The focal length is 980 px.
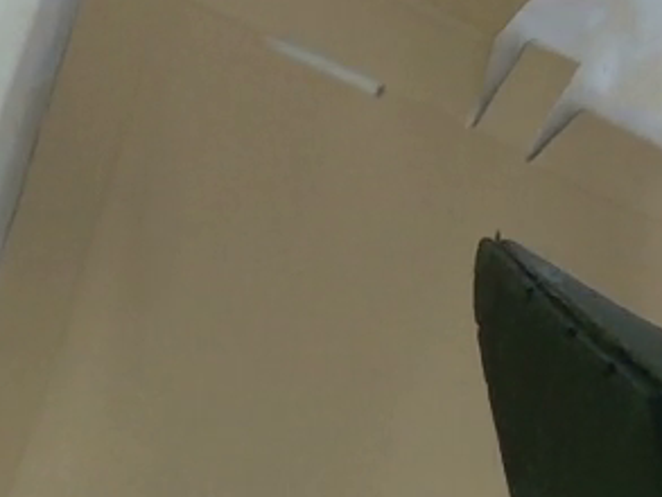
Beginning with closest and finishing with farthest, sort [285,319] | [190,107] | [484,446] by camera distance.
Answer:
[190,107] → [285,319] → [484,446]

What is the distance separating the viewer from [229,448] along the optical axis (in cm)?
32.6

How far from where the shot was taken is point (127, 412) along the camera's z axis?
30.6 centimetres

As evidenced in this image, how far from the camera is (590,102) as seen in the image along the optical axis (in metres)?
0.41

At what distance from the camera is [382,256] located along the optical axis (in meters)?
0.35

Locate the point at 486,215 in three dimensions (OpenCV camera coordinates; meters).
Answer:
(0.058, -0.013, 0.378)

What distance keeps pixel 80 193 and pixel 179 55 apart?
0.06 m

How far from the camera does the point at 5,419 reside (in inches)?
11.23

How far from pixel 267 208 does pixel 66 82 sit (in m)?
0.08

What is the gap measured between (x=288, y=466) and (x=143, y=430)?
5.5 cm

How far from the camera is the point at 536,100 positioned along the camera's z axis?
37.9 cm

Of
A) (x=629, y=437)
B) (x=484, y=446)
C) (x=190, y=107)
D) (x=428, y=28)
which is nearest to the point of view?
(x=629, y=437)

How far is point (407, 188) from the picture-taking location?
358 mm

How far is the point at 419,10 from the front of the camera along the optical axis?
1.155 ft

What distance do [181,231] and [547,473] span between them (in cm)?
20.5

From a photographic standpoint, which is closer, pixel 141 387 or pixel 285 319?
pixel 141 387

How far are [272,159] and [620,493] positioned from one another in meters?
0.24

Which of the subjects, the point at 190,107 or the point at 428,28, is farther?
the point at 428,28

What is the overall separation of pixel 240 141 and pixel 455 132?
9.0cm

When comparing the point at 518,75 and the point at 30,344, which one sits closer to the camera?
the point at 30,344

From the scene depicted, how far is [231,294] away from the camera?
0.32 m

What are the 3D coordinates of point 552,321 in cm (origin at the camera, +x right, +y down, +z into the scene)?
(2.6, 0.8, 12.1)

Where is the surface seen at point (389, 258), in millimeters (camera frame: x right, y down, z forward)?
(20, 3, 355)
